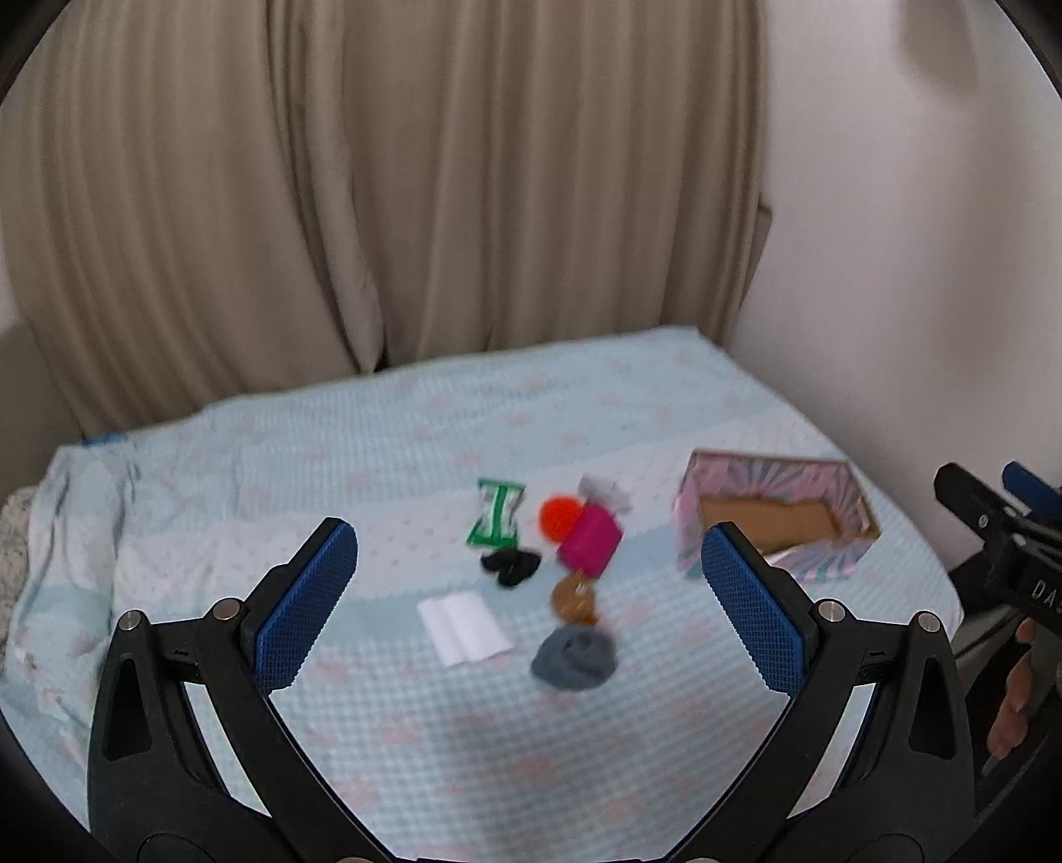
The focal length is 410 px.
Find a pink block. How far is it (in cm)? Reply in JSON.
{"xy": [589, 542], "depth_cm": 53.1}
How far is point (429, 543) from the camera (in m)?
0.58
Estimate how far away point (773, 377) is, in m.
1.05
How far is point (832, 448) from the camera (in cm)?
77.6
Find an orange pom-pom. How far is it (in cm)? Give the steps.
Pixel: (556, 516)
Opposite edges: (543, 537), (571, 496)
Size in the image = sqrt((571 - 543)^2 + (537 - 496)^2) = 50 px
True size ≈ 7.5 cm
Depth = focal length * true size / size in the image = 410 * 7.5 / 50 = 61.5 cm
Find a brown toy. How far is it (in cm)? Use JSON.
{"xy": [575, 598], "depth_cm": 48.2}
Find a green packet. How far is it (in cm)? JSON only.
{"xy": [496, 513], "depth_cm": 63.1}
